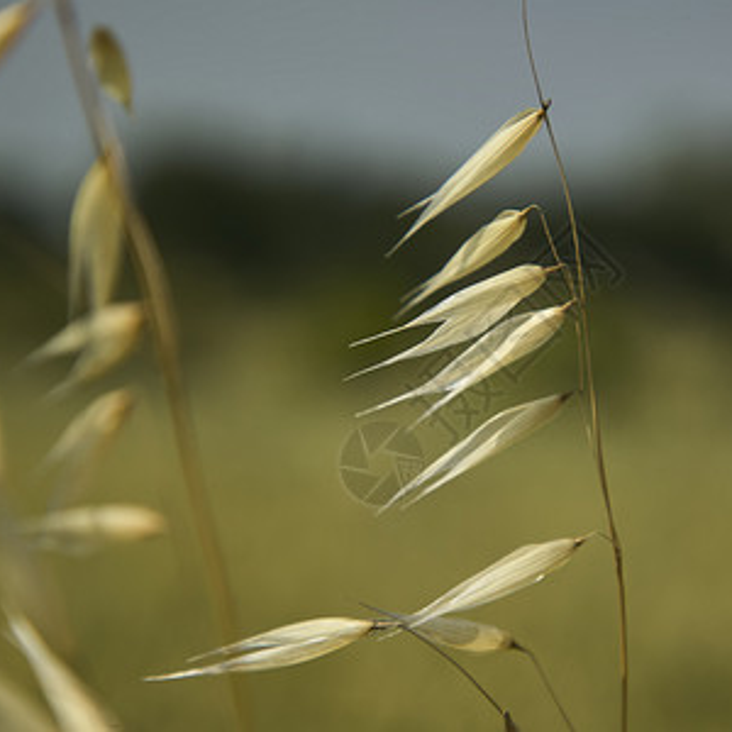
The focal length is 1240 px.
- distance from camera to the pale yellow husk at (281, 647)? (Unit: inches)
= 4.8
